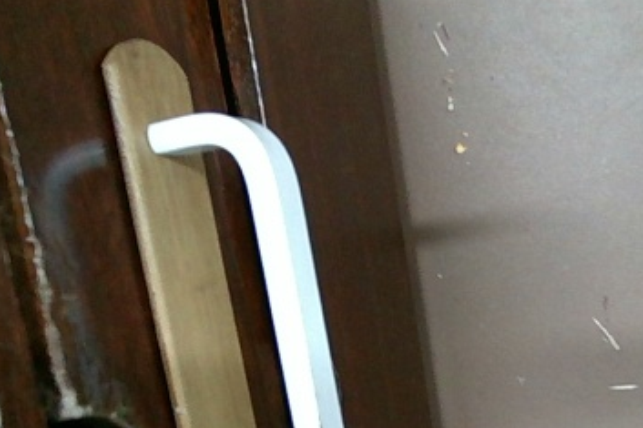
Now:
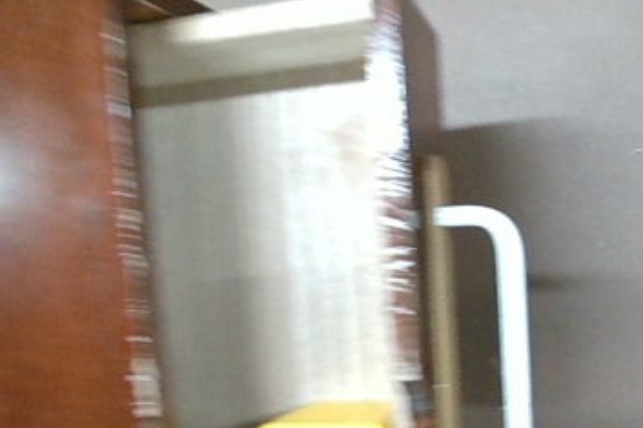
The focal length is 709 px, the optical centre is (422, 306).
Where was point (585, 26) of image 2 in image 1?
out of view
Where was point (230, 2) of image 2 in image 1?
out of view
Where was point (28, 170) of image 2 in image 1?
out of view
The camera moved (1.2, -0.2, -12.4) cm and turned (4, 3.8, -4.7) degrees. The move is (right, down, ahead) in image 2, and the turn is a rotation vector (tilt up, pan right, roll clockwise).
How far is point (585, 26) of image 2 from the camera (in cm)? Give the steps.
In image 1: out of view, so can't triangulate
Estimated depth ≈ 39.1 cm
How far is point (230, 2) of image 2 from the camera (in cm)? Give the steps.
In image 1: out of view, so can't triangulate
Estimated depth ≈ 45.0 cm
